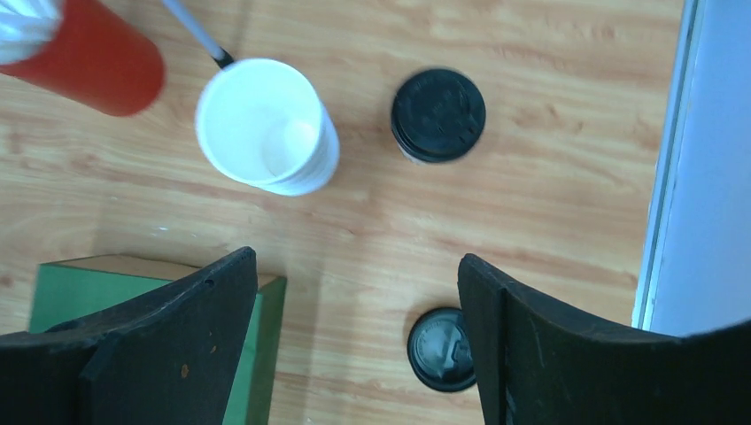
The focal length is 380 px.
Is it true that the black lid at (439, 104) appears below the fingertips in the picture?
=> No.
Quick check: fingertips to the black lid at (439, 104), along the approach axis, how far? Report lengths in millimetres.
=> Roughly 213 mm ahead of the tips.
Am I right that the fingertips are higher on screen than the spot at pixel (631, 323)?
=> Yes.
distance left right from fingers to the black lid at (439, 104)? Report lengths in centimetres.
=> About 6.7 cm to the right, I think.
